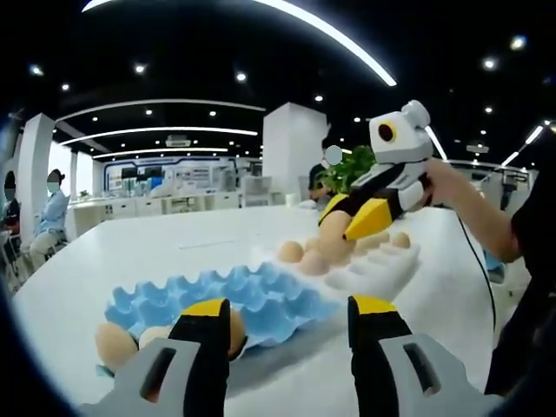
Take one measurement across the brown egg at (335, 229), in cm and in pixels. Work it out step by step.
Physical size ≈ 5.0 cm
Opposite edges: (332, 212), (341, 262)
Apparent size = √((341 - 332)² + (262 - 212)²) = 51 px
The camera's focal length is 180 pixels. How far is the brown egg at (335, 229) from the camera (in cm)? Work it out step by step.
Distance from the camera = focal length · physical size / apparent size = 180 · 5.0 / 51 = 17.6 cm
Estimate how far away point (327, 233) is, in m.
0.17
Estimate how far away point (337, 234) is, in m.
0.16
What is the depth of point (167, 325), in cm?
12.4
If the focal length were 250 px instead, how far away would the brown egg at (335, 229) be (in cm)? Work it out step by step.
Distance from the camera = focal length · physical size / apparent size = 250 · 5.0 / 51 = 24.5 cm
